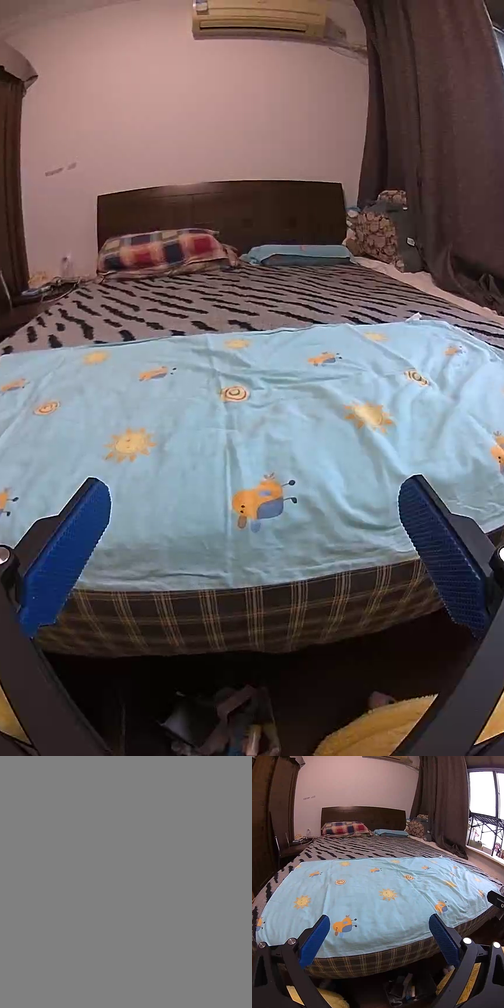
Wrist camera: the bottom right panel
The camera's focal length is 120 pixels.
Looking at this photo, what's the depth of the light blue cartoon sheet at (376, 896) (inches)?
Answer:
15.3
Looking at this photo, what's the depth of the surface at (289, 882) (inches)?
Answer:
16.4
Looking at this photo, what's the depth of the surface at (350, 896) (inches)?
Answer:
14.9
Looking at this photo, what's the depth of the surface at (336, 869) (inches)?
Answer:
22.6
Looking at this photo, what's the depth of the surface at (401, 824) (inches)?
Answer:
79.7
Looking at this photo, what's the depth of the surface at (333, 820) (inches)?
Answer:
67.1
